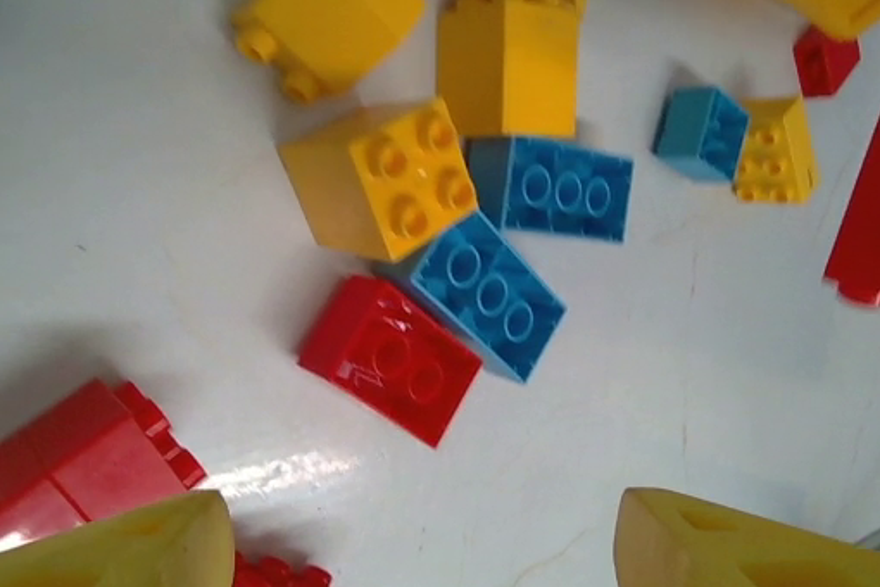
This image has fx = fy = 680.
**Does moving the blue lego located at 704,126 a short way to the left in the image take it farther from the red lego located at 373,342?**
no

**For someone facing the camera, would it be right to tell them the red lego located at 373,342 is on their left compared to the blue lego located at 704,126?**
no

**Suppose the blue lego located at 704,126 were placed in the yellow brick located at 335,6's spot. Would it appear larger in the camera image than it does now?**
yes

